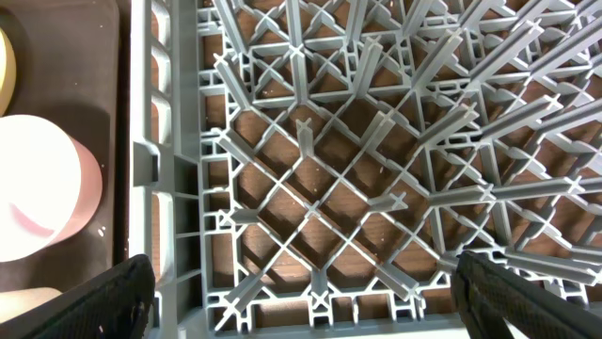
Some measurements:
camera to the spot at (145, 50) distance pls
Measure in meters.
0.206
Estimate depth: the white-pink bowl near (47, 188). Measure in meters.
0.289
Is the camera more than 0.34 m away from the spot at (565, 190)?
No
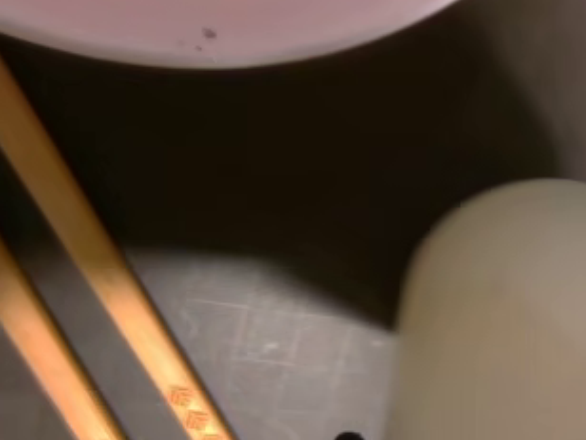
camera to the spot at (284, 397) distance pls
Measure in meters.
0.144
Estimate depth: the spot at (276, 280). Measure in meters.
0.134
Is the camera more than 0.3 m away from the spot at (179, 322)?
No
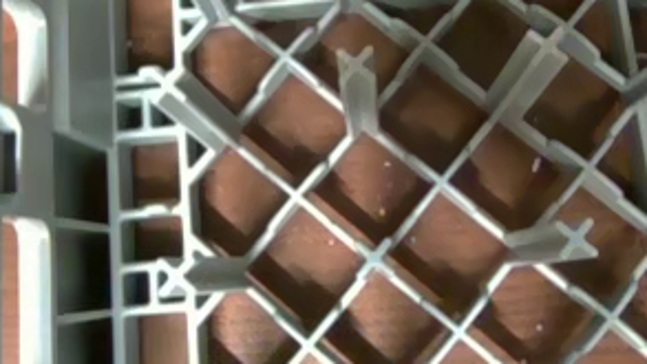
camera to the spot at (341, 296) distance pls
Measure in meters.
0.278
Estimate depth: the grey dishwasher rack near (361, 100). Measure in meters.
0.220
Is the camera more than 0.2 m away from the spot at (204, 58)?
Yes
